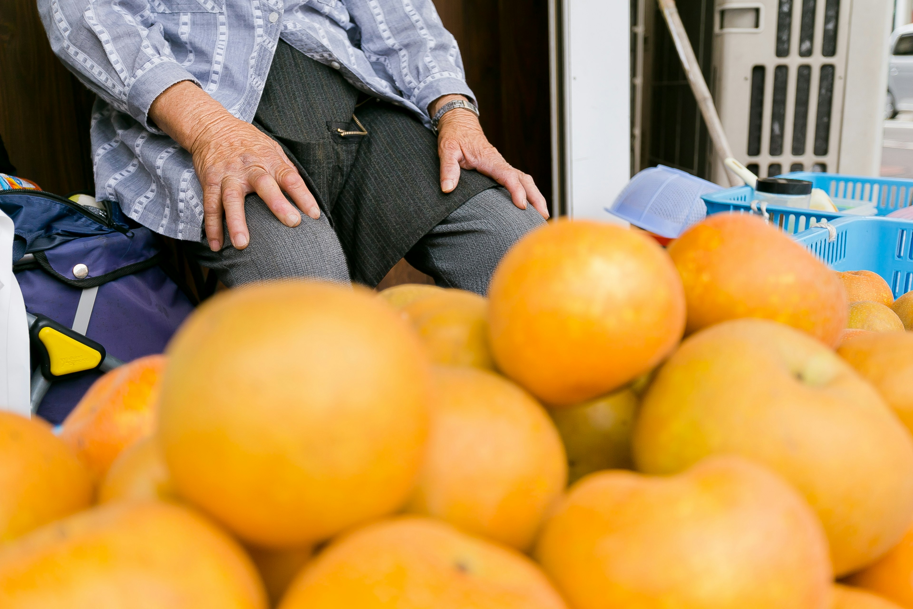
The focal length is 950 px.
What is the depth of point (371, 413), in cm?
56.8
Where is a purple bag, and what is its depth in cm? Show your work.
Pixel: (91, 281)
Edges: (27, 190), (139, 356)
Size in pixels = sqrt((139 - 27)^2 + (356 - 190)^2) = 200 px
Physical size ≈ 26.6 cm
Depth = focal length * physical size / size in pixels = 950 * 26.6 / 200 = 126.3 cm
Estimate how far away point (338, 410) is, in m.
0.565
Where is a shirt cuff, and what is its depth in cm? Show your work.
Pixel: (154, 90)
Edges: (132, 116), (176, 62)
Size in pixels = sqrt((176 - 132)^2 + (116 - 62)^2) = 70 px
Physical size ≈ 9.0 cm
Depth = focal length * physical size / size in pixels = 950 * 9.0 / 70 = 122.1 cm
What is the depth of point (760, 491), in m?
0.595
